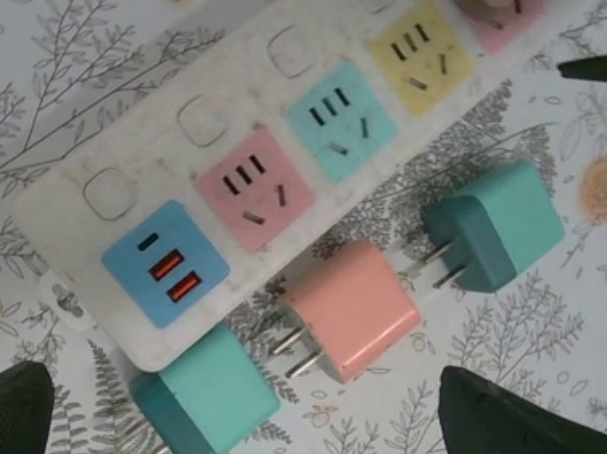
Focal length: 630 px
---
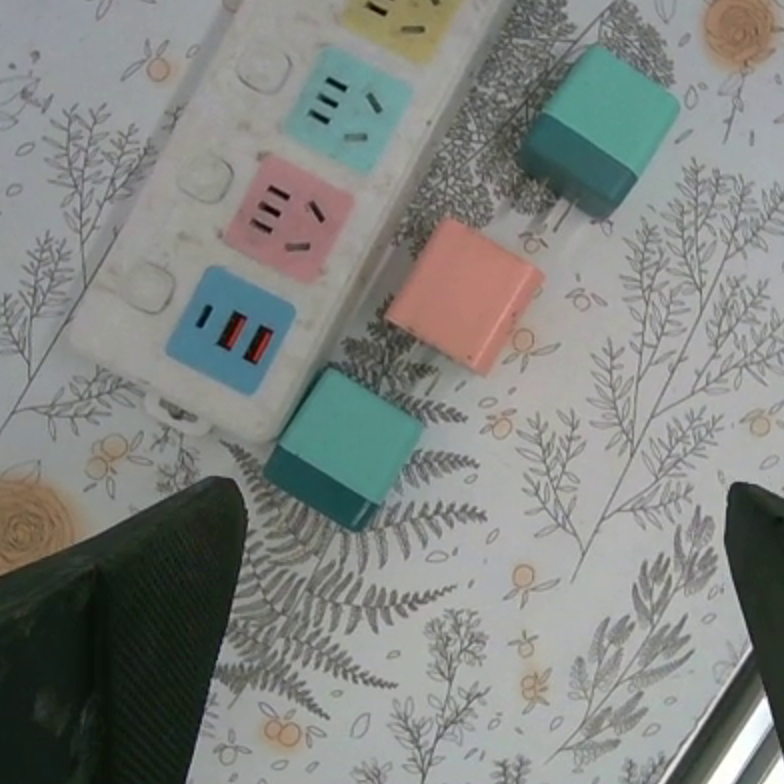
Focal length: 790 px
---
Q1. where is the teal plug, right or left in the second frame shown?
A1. right

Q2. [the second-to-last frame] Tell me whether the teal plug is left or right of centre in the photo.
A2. right

